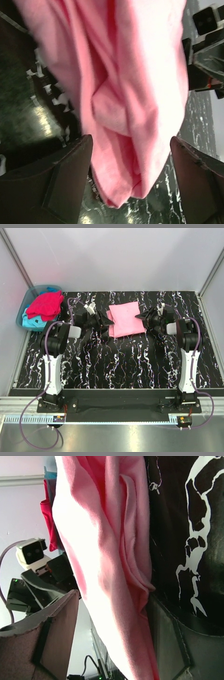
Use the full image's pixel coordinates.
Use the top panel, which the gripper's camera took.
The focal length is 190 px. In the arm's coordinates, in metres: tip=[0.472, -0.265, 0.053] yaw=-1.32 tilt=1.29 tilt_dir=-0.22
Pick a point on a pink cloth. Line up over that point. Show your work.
Pink cloth: pixel (123, 72)
Where the gripper would land: (103, 141)
Offset right in the picture ≈ -0.019 m (as if seen from straight overhead; perspective puts the point's pixel right of the landing spot)
Offset up in the picture ≈ 0.050 m
Picture right, in the arm's axes = (cos(yaw), sin(yaw)) = (cos(-1.32), sin(-1.32)) = (0.248, -0.969)
Picture up, in the arm's axes = (-sin(yaw), cos(yaw)) = (0.969, 0.248)
Move = offset right · picture right + offset up · picture up = -0.019 · (0.248, -0.969) + 0.050 · (0.969, 0.248) = (0.044, 0.031) m
Goal = tip + move = (0.472, -0.265) + (0.044, 0.031) = (0.516, -0.234) m
Length of the move = √(0.044² + 0.031²) = 0.054 m
Lined up to begin with (within 0.02 m)? 0.054 ≥ 0.02, so no
